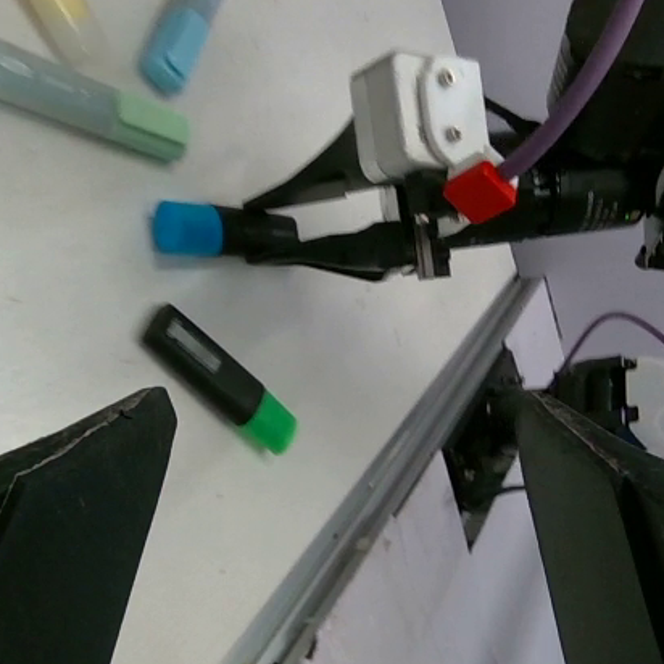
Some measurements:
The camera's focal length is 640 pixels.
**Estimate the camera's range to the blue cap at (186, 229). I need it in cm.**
About 30.7 centimetres.

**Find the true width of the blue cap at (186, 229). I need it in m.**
It's about 0.024 metres across.

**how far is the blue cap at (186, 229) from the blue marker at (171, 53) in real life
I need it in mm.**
Estimated: 89 millimetres.

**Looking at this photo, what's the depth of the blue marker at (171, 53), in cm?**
It's roughly 31.3 centimetres from the lens.

